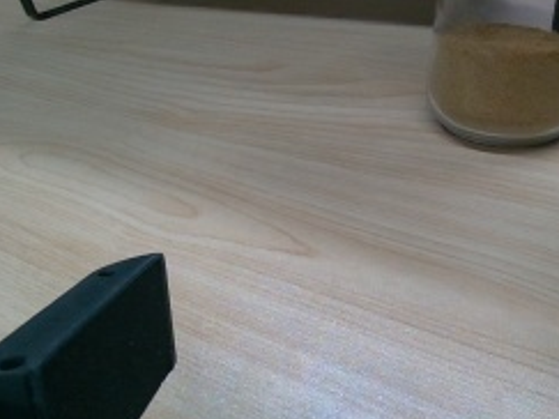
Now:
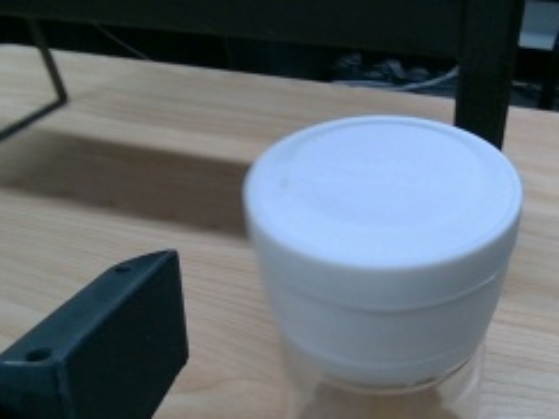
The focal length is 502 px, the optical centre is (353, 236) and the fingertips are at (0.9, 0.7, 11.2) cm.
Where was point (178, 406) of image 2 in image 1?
[324, 88]
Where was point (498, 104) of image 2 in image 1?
out of view
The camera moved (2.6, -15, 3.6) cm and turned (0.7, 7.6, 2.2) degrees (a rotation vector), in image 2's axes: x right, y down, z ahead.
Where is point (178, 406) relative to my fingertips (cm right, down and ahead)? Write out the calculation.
In image 1: (324, 88)
Lens distortion: small
With the camera's turn undone = (324, 88) rotated by (-0.7, -7.6, -2.2) degrees = (251, 95)
Shift in y = 95 - 406 = -311 px
Pixels from centre = 95 - 236 = -141 px
Depth = (focal length * move down - pixels from centre * move ahead) / shift = (502 * (-15) - (-141) * 3.6) / (-311) = (-7530 - (-507.6)) / (-311) = -7022.4 / (-311) = 22.6 cm
Right of the camera = (x - centre x) * depth / focal length = (178 - 353) * 22.6 / 502 = -7.9 cm
Down from the camera = (y - centre y) * depth / focal length = (406 - 236) * 22.6 / 502 = 7.7 cm
Offset = (right, down, depth) - fingertips = (-7.9, 7.7, 22.6) - (0.9, 0.7, 11.2) = (-8.8, 7.0, 11.4) cm
Between the fingers? no
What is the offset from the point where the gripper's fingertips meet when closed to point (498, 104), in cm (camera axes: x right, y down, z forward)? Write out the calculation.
In image 1: out of view, so can't triangulate
Depth: about 17.6 cm
Right of the camera = (x - centre x) * depth / focal length = (498 - 353) * 17.6 / 502 = 5.1 cm
Down from the camera = (y - centre y) * depth / focal length = (104 - 236) * 17.6 / 502 = -4.6 cm
Offset = (right, down, depth) - fingertips = (5.1, -4.6, 17.6) - (0.9, 0.7, 11.2) = (4.2, -5.3, 6.4) cm
Between the fingers? no
